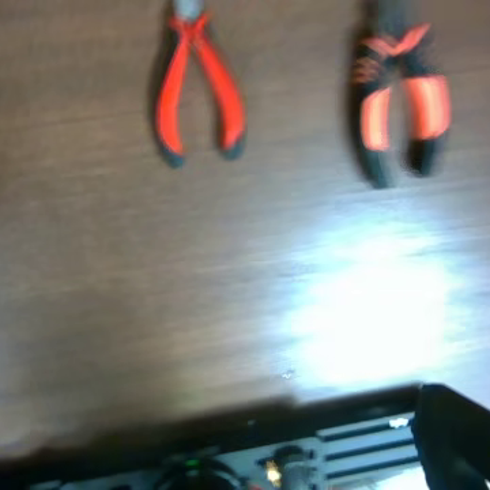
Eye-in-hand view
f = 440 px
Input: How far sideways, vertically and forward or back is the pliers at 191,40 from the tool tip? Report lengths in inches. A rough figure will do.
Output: The TCP reaches the pliers at 191,40 after a tool-frame translation of 0 in left, 3 in up and 8 in forward.
